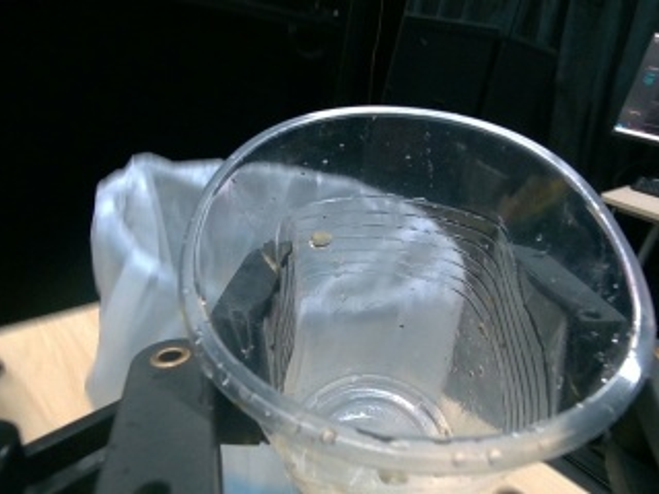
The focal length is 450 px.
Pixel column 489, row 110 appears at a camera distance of 176 cm.
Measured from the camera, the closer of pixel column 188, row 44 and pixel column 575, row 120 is pixel column 188, row 44.
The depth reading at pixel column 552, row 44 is 218 cm.
